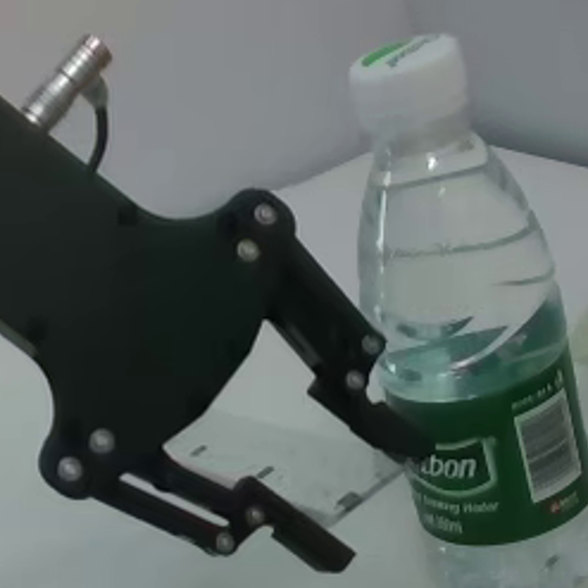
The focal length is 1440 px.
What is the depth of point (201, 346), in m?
0.339
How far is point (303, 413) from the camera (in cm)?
63.7
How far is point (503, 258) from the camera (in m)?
0.412
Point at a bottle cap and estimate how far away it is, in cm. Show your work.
Position in the image: (405, 84)
Edges: (353, 99), (465, 69)
Apparent size = sqrt((465 - 353)**2 + (99 - 69)**2) = 116 px
Real size ~ 3.2 cm
Depth = focal length * real size / apparent size = 1440 * 3.2 / 116 = 39.7 cm
